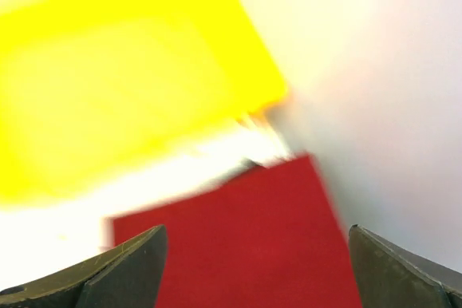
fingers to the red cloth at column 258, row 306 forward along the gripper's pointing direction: 40 mm
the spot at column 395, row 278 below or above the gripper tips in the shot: below
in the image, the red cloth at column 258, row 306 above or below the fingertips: below
